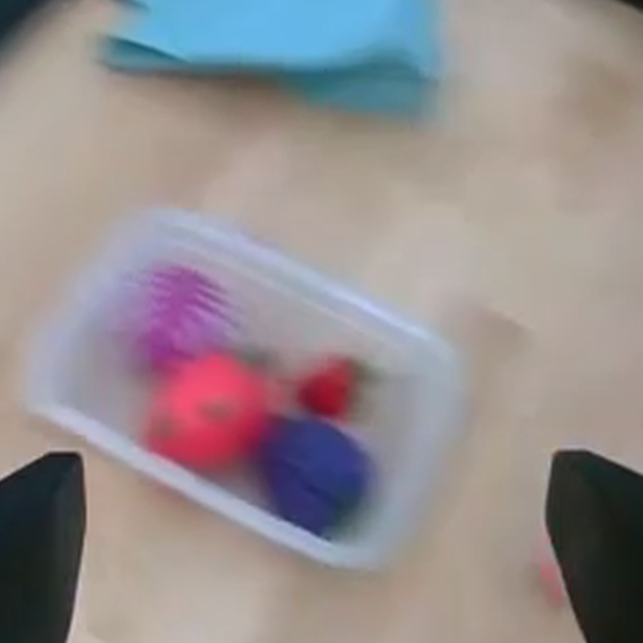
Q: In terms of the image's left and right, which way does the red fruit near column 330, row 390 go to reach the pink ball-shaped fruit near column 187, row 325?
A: left
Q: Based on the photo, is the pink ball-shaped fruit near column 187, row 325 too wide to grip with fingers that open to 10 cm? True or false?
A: false
